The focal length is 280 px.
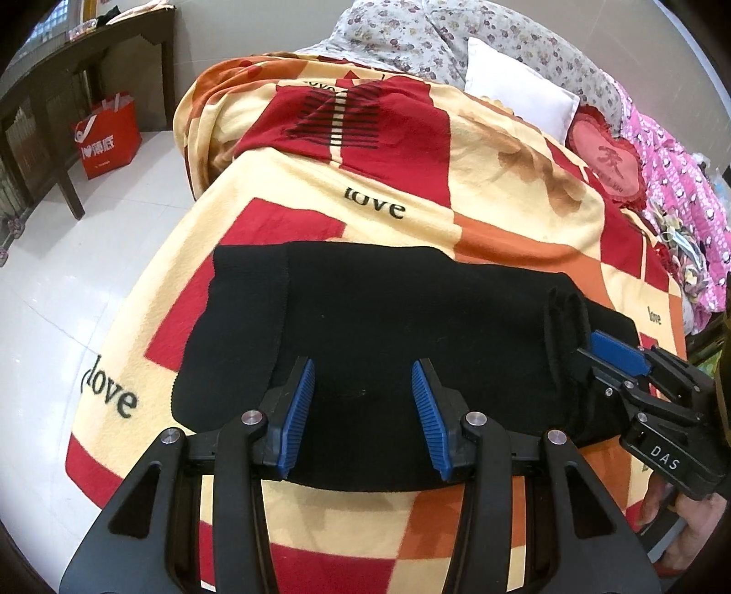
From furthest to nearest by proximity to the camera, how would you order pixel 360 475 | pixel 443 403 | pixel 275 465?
pixel 360 475 > pixel 443 403 > pixel 275 465

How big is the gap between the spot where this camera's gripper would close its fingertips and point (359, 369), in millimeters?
12

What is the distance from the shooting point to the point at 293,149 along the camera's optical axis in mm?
259

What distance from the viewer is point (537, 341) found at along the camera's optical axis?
0.570 feet

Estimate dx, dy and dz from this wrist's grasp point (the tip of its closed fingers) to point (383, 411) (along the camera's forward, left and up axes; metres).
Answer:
(0.001, -0.011, -0.021)

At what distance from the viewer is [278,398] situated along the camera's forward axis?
0.090 m

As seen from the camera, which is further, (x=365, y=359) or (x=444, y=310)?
(x=444, y=310)

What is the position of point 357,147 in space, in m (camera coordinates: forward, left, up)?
(0.282, 0.005, 0.169)

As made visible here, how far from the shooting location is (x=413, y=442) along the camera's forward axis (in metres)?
0.124

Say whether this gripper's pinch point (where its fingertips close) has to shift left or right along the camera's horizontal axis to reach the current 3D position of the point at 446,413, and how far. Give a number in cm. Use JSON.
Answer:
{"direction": "right", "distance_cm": 2.7}

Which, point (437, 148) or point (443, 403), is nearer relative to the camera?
point (443, 403)

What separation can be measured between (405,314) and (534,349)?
10.0 centimetres

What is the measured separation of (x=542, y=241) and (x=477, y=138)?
141 mm

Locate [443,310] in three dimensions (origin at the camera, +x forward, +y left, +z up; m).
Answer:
(0.169, -0.051, -0.007)

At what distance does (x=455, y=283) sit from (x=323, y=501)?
0.154 meters

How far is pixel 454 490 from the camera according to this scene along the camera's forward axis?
0.442 ft

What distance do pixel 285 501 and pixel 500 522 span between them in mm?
120

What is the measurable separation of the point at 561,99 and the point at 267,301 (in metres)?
1.013

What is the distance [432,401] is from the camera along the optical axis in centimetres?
9.0

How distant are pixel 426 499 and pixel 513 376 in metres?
0.093

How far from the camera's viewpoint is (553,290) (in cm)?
19.1

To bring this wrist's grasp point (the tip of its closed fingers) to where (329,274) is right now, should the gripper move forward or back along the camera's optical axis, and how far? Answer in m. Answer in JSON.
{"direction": "forward", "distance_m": 0.036}

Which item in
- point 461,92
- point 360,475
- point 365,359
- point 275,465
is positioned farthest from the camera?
point 461,92

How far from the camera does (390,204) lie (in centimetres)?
22.6

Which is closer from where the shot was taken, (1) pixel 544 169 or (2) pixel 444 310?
(2) pixel 444 310

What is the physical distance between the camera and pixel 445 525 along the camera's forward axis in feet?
0.402

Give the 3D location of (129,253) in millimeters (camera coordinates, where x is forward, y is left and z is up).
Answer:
(745, 836, 164)
